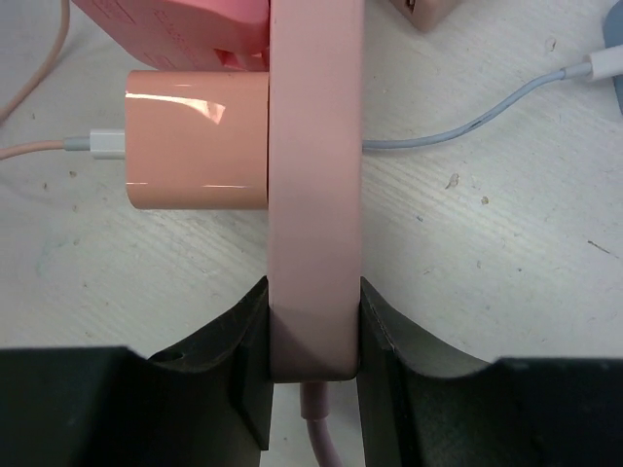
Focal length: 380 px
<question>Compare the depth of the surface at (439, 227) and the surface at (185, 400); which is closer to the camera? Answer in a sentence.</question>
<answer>Comparing the surface at (439, 227) with the surface at (185, 400), the nearer to the camera is the surface at (185, 400).</answer>
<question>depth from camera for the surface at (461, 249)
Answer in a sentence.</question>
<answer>Looking through the camera, the surface at (461, 249) is about 15.7 centimeters away.</answer>
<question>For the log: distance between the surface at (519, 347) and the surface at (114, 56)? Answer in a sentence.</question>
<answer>The surface at (114, 56) lies at a distance from the surface at (519, 347) of about 21.7 centimeters.</answer>
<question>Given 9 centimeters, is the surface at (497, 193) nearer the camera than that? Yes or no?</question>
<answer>No.</answer>
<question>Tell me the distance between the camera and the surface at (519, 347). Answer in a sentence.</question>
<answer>Relative to the camera, the surface at (519, 347) sits at a depth of 15.7 centimeters.</answer>
